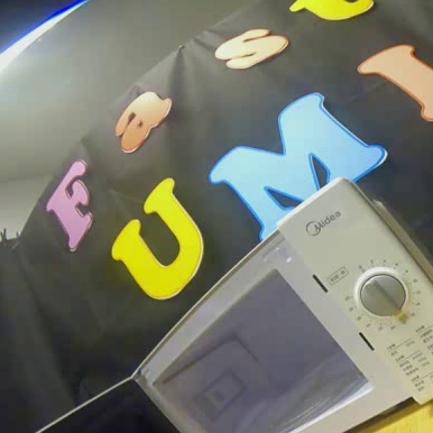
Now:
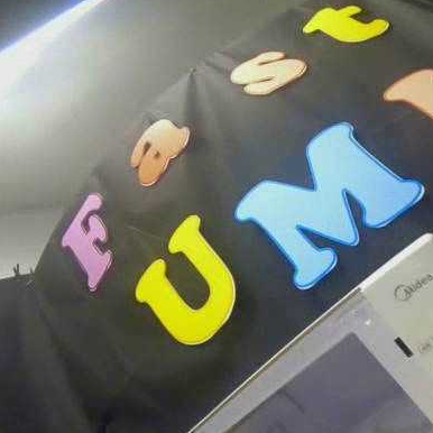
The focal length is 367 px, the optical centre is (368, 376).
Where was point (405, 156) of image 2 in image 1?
[372, 123]
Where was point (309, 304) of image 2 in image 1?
hidden
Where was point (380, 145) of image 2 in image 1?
[349, 113]
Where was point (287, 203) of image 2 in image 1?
[258, 167]
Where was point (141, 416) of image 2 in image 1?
[112, 372]
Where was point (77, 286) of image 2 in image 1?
[59, 247]
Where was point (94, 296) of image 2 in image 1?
[74, 256]
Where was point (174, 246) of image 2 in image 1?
[149, 206]
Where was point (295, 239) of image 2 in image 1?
[263, 199]
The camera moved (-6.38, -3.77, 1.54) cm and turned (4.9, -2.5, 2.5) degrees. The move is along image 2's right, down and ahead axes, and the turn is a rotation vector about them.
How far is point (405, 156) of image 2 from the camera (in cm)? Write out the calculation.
Same point in image 1: (372, 123)
Lens distortion: too large to triangulate
Depth by eye: about 62.1 cm
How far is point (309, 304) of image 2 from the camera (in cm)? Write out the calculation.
Same point in image 1: hidden, so can't triangulate
Depth by eye: about 76.9 cm
